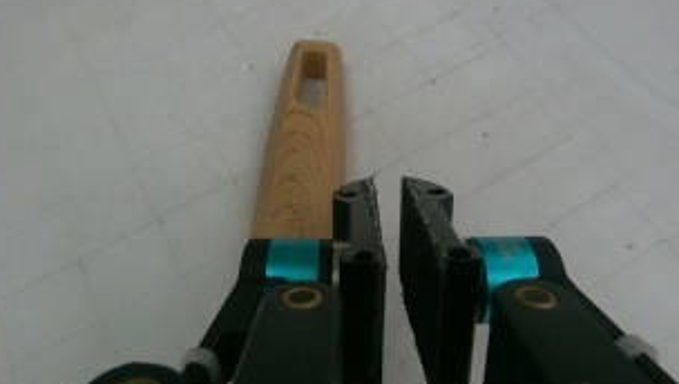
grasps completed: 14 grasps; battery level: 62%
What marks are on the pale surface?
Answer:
It has faint straight lines and a few small dark specks.
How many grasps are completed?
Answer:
14 grasps
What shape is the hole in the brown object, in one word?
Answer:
Rectangular
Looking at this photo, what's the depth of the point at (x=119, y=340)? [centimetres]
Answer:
~12.5 cm
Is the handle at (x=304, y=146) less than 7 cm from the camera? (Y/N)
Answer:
N
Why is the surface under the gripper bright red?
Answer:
The surface isn't red; it is a pale grey-white.
